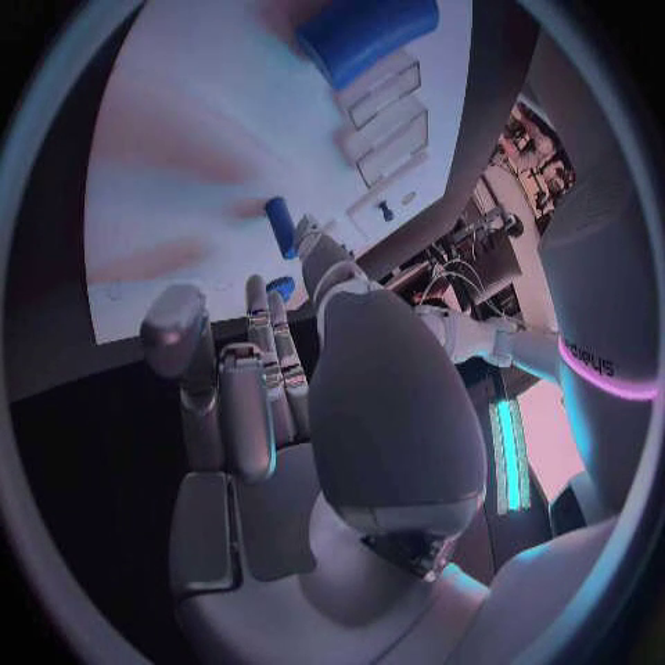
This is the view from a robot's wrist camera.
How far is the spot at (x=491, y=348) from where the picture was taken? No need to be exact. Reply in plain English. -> Approximately 422 millimeters.
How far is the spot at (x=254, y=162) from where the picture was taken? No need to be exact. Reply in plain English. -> Approximately 96 millimeters.
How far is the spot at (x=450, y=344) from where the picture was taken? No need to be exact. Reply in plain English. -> Approximately 371 millimeters.
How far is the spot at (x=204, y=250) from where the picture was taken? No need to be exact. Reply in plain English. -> Approximately 132 millimeters.
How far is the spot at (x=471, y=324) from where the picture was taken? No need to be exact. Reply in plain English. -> Approximately 400 millimeters.
